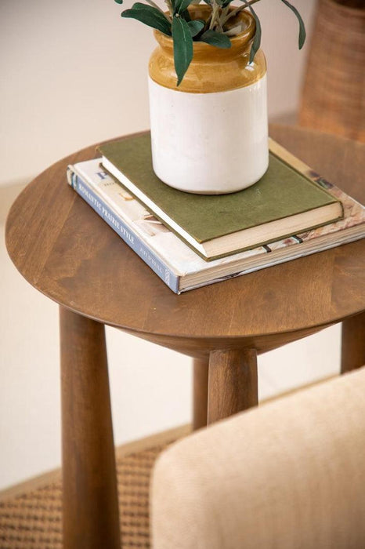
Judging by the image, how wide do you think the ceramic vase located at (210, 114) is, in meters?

0.14 meters

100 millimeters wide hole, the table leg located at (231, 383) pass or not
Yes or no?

Yes

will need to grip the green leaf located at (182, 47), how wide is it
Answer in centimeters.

2 centimeters

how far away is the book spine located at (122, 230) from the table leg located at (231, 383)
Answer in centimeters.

24 centimeters

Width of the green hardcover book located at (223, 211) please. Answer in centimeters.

15 centimeters

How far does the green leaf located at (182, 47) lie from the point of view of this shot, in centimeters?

131 centimeters

